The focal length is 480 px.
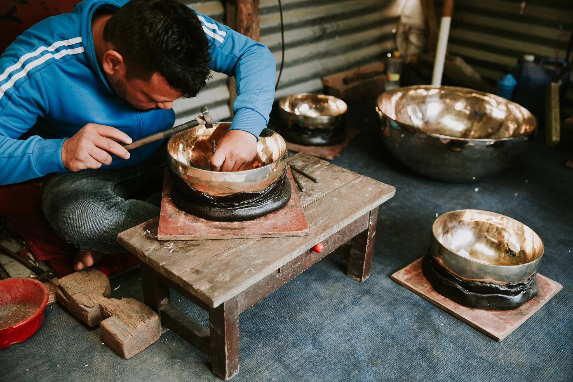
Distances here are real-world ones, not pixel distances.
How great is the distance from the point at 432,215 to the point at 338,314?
3.55ft

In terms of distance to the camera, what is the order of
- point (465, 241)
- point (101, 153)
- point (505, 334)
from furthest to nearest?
point (465, 241) > point (505, 334) > point (101, 153)

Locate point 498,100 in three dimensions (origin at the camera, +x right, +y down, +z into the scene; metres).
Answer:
(1.48, -0.63, 3.33)

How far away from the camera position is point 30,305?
1.98 meters

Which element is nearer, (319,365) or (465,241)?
(319,365)

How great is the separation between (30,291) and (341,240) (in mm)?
1321

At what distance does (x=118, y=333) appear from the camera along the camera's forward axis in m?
1.80

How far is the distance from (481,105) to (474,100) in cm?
7

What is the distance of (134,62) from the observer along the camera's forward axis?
68.4 inches

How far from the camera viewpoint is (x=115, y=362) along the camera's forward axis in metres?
1.84

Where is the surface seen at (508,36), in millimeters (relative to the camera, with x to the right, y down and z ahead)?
(2062, -1439, 4434)

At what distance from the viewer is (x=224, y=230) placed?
175 cm

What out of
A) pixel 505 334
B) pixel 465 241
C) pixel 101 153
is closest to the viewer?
pixel 101 153

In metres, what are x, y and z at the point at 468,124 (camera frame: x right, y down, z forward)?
(1.30, -0.47, 3.39)

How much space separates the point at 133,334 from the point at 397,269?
1.31 meters

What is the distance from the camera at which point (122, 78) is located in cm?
185

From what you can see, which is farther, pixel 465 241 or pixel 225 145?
pixel 465 241

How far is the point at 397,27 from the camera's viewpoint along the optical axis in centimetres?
502

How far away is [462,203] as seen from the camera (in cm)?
303

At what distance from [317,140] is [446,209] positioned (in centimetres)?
108

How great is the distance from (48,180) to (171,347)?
1.00 m

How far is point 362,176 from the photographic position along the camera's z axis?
2217 mm
